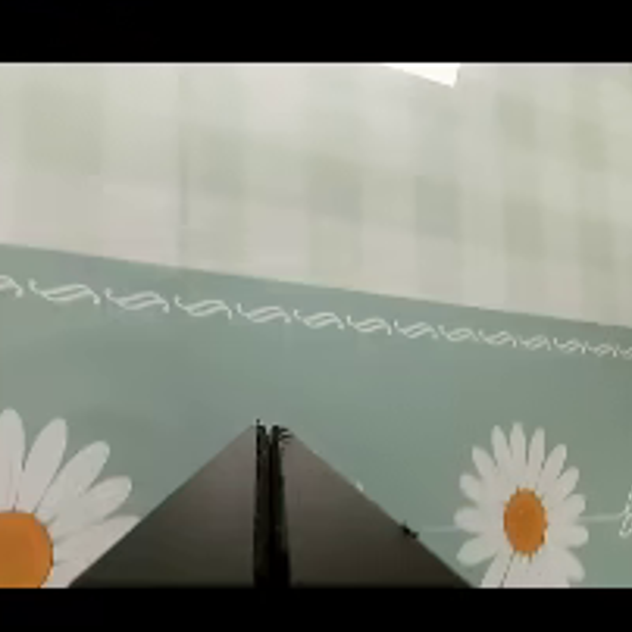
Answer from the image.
From where the picture was taken, the spot at (358, 145) is about 454 mm away.
Of the spot at (217, 223) and the spot at (1, 142), the one nearer the lens is the spot at (1, 142).
Looking through the camera, the spot at (61, 545) is about 318 mm away.
Between the spot at (386, 198) and the spot at (624, 92), the more distant from the lens is the spot at (624, 92).
The scene depth at the spot at (467, 220) is 497 mm.
The real-world distance between the spot at (1, 142) and the spot at (467, 220) is approximately 290 mm.
